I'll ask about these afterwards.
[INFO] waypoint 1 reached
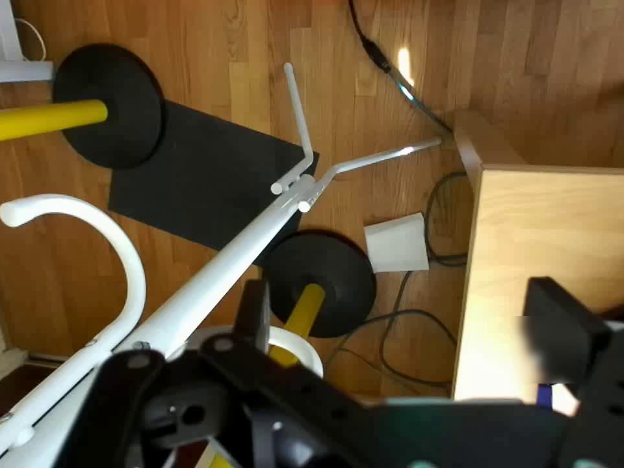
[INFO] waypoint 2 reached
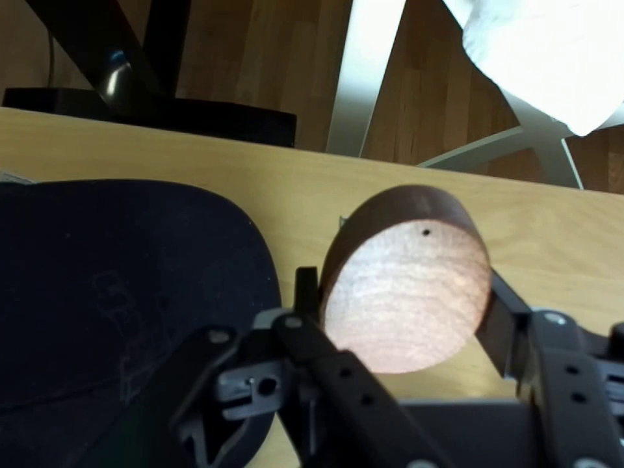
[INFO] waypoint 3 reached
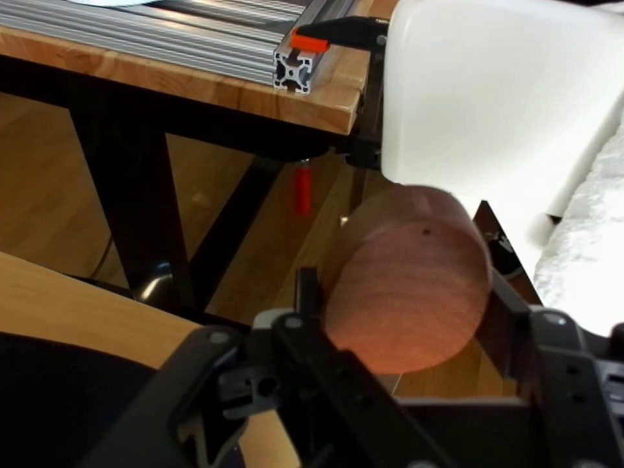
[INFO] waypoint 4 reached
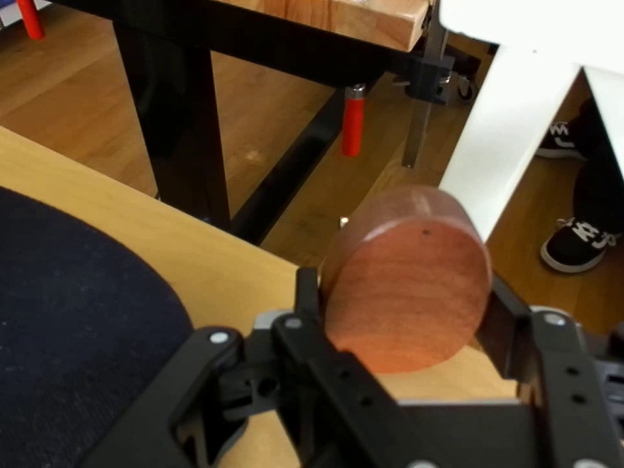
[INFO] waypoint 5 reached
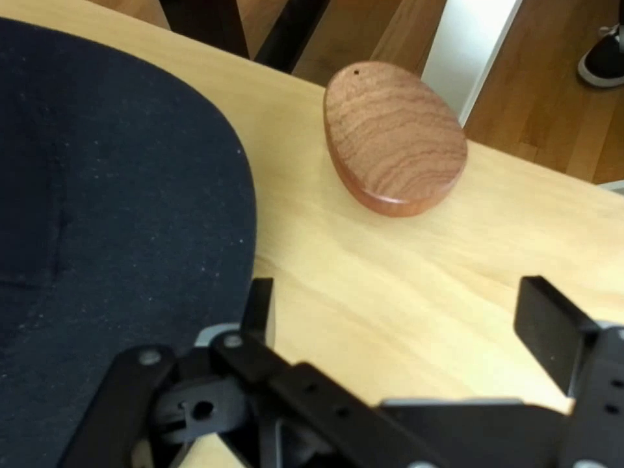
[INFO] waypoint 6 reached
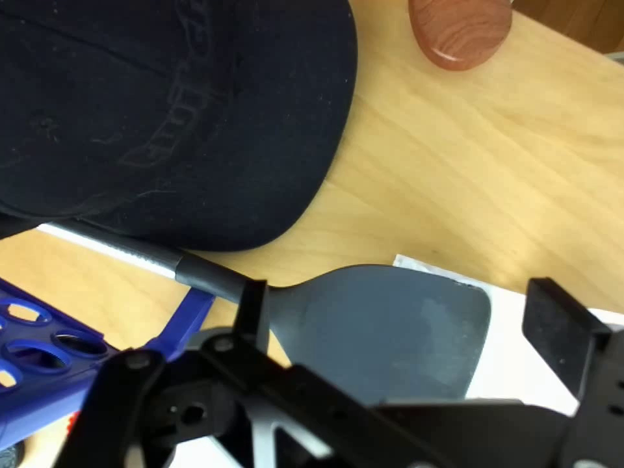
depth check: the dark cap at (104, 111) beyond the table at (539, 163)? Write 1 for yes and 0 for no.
0

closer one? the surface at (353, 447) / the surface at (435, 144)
surface at (353, 447)

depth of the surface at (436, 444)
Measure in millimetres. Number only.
85

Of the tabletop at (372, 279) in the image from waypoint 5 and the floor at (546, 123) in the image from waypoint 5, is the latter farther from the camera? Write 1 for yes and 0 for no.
1

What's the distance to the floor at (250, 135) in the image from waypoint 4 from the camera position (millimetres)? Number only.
1453

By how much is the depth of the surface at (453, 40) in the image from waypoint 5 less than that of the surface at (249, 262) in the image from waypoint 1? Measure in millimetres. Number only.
322

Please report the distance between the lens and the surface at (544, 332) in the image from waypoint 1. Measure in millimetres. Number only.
146

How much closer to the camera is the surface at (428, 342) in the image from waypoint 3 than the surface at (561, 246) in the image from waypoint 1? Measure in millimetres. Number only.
363

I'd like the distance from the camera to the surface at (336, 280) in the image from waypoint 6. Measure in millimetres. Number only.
250

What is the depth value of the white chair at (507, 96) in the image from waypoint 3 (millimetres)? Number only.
222

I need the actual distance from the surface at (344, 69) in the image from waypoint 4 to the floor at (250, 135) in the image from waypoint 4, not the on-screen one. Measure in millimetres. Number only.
1027

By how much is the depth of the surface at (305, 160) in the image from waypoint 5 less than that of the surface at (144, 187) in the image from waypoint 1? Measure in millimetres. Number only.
1204

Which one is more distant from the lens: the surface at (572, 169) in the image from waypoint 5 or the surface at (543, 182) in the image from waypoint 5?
surface at (572, 169) in the image from waypoint 5

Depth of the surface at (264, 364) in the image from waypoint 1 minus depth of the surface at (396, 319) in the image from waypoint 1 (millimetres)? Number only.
-1320

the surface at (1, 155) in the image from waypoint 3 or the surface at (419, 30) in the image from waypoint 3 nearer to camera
surface at (419, 30) in the image from waypoint 3

